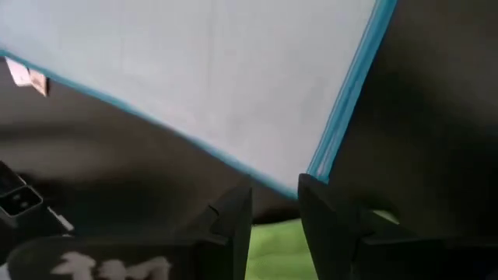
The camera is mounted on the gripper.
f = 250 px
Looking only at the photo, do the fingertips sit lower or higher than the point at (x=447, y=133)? Lower.
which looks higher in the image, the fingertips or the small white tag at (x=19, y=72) The small white tag at (x=19, y=72).
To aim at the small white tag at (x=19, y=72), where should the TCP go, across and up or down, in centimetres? Left by 29.7 cm, then up by 2.7 cm.
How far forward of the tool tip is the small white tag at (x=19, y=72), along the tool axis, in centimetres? 22.4 cm.
